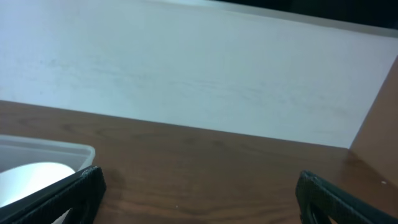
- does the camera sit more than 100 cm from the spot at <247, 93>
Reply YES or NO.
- NO
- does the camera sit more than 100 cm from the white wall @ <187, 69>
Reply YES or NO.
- NO
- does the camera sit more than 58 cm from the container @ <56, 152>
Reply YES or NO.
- NO
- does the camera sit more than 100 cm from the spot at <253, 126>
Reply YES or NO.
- NO
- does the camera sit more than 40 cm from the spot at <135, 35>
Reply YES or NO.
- YES
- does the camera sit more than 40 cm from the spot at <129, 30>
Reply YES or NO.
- YES
